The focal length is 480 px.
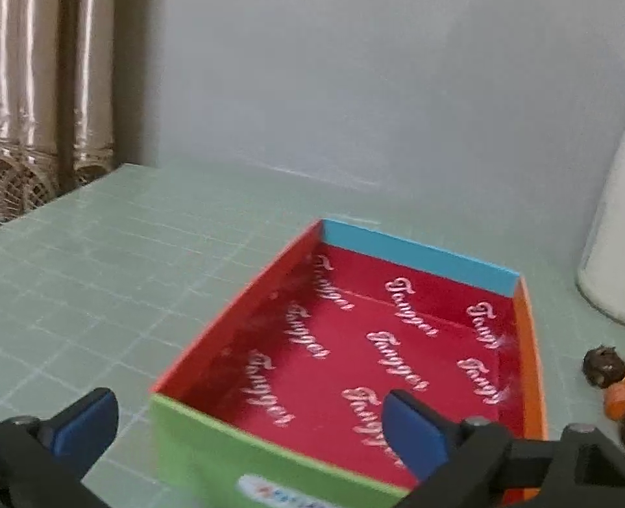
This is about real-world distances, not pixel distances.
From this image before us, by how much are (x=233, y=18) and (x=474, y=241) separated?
1.352 feet

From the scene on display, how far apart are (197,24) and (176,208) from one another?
0.895 feet

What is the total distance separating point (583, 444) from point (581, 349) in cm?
33.2

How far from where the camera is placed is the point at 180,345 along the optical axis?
0.968 feet

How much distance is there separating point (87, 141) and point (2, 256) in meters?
0.285

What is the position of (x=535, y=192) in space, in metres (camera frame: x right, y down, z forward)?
(0.274, -0.076, 0.545)

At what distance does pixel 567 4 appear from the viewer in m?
0.453

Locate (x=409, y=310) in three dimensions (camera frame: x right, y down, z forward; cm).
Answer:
(7.7, 4.4, 37.6)

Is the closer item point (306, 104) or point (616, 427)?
point (616, 427)

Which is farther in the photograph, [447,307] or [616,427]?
[447,307]

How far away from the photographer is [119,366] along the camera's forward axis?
0.267 meters

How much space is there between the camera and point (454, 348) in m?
0.338

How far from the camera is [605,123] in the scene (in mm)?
488

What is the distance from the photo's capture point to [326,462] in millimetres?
227

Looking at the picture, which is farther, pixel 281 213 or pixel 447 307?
pixel 281 213

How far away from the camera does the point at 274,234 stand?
0.474 meters

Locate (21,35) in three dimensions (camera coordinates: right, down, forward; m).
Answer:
(-0.367, -0.292, 0.497)

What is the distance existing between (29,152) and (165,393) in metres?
0.516

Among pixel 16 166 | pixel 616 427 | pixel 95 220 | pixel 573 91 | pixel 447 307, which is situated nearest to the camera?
pixel 616 427

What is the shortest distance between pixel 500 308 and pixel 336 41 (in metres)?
0.377

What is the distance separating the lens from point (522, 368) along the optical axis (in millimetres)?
260

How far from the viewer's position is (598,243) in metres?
0.436

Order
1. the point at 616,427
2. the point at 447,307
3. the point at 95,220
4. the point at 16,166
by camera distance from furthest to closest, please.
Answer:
the point at 16,166
the point at 95,220
the point at 447,307
the point at 616,427
